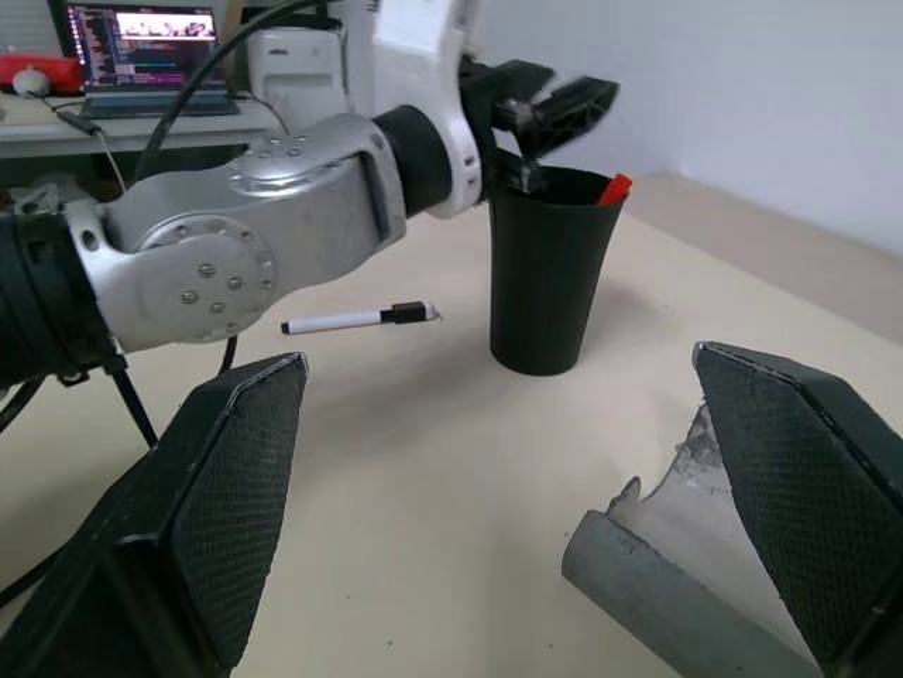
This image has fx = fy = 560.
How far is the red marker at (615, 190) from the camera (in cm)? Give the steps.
Real span ~ 1.9 cm
Edges: (603, 204), (628, 178)
Span in pixels = sqrt((628 - 603)**2 + (204 - 178)**2) = 36 px
Distance = focal length * real span / span in pixels = 560 * 1.9 / 36 = 29.6 cm
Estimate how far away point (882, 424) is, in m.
0.07
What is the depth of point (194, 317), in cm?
20.8
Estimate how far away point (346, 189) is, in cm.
21.3
